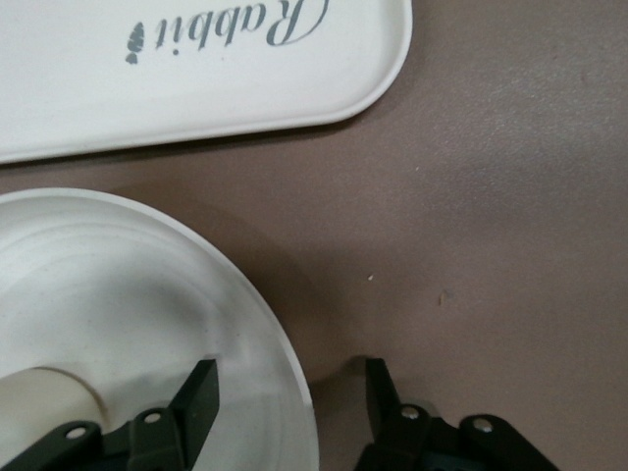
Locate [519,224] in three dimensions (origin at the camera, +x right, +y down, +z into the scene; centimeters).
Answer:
(7.8, -0.5, 14.6)

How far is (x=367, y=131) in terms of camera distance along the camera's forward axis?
0.493 feet

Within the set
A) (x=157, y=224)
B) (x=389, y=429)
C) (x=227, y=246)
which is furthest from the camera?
(x=227, y=246)

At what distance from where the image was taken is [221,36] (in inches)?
5.95

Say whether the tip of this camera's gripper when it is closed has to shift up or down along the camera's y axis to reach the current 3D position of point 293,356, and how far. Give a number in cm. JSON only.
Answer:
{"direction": "up", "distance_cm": 1.8}

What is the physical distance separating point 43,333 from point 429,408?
0.566ft

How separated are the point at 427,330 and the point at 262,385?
0.235 feet

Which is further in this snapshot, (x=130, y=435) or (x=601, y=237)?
(x=601, y=237)

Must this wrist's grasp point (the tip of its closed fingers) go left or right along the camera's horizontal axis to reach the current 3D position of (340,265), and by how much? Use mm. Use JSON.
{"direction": "right", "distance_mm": 20}

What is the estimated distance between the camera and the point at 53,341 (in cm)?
17.0

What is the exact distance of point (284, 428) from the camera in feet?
0.504

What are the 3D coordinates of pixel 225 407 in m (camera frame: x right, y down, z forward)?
(-0.039, 0.073, 0.162)

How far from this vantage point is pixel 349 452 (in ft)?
0.530

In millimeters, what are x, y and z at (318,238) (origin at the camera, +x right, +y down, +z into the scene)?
(1, 1, 156)

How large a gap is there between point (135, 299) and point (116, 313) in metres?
0.011

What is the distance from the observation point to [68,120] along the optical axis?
160mm

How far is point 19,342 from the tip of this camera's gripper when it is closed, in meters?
0.125

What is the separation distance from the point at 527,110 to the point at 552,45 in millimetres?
25

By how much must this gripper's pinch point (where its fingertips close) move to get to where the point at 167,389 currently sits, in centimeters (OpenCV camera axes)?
(-5.5, 0.7, 0.2)

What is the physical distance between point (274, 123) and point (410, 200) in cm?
6.1

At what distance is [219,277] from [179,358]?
0.143 feet

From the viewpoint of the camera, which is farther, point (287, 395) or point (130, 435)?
point (287, 395)

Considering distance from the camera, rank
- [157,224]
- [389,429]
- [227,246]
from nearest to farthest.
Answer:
[389,429] → [157,224] → [227,246]

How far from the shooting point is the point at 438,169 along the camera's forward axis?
0.486ft

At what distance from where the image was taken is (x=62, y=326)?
169mm

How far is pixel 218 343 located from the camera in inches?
6.32

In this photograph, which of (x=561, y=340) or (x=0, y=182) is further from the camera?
(x=0, y=182)
